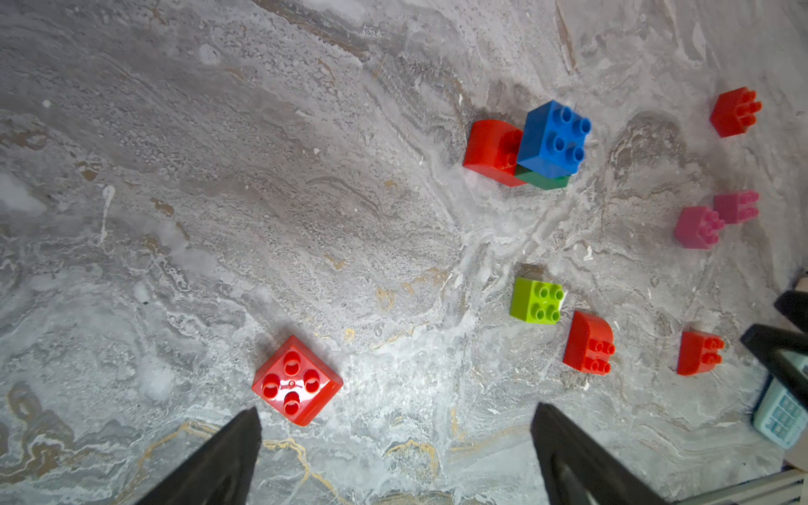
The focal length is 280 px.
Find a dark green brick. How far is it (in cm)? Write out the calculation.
Pixel: (541, 179)
Opposite edges: (515, 174), (567, 185)
Size in pixels = sqrt((567 - 515)^2 + (185 - 174)^2) = 53 px
Real size: about 3.6 cm
Distance from the camera = focal length * real size / size in pixels = 280 * 3.6 / 53 = 19.0 cm
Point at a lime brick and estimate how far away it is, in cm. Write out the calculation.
Pixel: (537, 301)
Opposite edges: (512, 298), (560, 306)
Size in pixels = sqrt((560 - 512)^2 + (306 - 298)^2) = 49 px
Real size: about 3.9 cm
Distance from the camera = focal length * real size / size in pixels = 280 * 3.9 / 49 = 22.3 cm
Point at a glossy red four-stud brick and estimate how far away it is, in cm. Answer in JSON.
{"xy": [298, 380], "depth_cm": 16.4}
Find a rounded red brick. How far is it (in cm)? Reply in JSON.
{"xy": [491, 151], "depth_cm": 19.5}
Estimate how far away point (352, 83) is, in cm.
17.9
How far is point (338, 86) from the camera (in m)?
0.18
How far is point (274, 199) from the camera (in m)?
0.17
